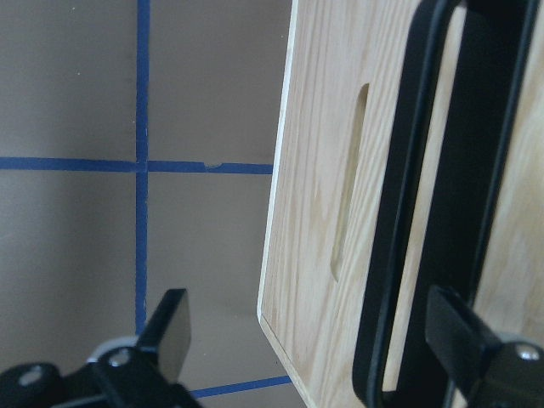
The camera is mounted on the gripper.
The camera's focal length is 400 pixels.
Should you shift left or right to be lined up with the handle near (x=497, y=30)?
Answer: right
